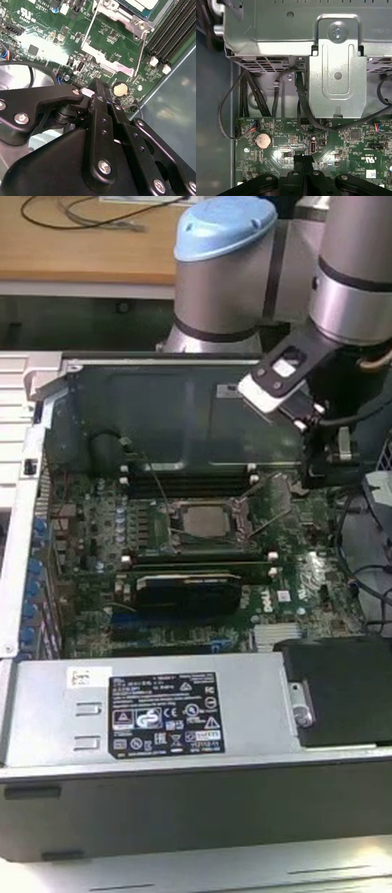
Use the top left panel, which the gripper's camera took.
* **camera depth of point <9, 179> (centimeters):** 4.9
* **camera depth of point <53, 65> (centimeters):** 20.6
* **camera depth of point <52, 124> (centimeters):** 10.3
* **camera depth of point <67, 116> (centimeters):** 10.8
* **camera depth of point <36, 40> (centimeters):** 18.7
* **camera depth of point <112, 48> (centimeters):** 20.1
